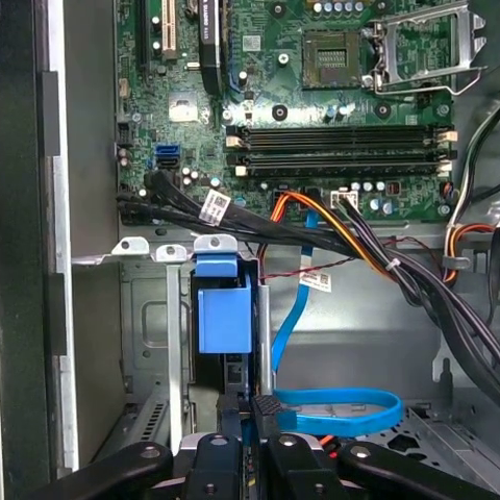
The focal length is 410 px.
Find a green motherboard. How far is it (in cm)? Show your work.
Location: (297, 56)
Opposite edges: (117, 110), (451, 110)
Apparent size = 451 − 117 = 334 px
Actual size ≈ 24.5 cm
Distance = focal length × actual size / apparent size = 410 × 24.5 / 334 = 30.1 cm
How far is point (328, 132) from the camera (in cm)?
29.8
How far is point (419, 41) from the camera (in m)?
0.30
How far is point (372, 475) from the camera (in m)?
0.10
